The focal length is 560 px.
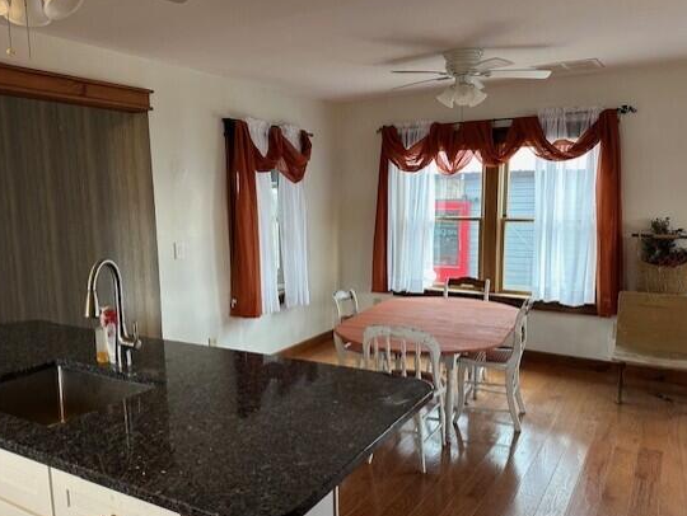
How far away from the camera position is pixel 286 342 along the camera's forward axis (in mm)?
5149

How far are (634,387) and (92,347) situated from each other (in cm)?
392

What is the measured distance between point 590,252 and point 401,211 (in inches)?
65.6

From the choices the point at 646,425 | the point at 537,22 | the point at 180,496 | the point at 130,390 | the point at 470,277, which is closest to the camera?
the point at 180,496

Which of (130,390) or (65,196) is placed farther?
(65,196)

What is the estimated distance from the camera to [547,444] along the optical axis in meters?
3.34

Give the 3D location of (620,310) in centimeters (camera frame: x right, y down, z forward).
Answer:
(207, 40, 424)

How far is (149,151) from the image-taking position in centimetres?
373

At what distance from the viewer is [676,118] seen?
166 inches

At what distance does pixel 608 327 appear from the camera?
15.1 feet

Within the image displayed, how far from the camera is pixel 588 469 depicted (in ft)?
9.94

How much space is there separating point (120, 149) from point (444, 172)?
2719 mm

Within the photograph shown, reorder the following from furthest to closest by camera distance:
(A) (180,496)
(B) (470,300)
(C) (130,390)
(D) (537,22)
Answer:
(B) (470,300), (D) (537,22), (C) (130,390), (A) (180,496)

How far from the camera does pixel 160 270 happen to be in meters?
3.84

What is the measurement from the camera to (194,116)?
4.07 m

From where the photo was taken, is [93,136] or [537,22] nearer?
[537,22]

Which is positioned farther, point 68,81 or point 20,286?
point 20,286

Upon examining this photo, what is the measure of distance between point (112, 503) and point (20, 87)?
101 inches

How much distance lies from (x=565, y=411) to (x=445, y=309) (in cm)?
106

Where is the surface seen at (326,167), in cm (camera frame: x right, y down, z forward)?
(-17, -89, 554)

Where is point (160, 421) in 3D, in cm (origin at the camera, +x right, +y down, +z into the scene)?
(-47, 42, 143)

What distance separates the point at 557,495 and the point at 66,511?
2.33m

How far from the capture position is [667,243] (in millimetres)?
4199
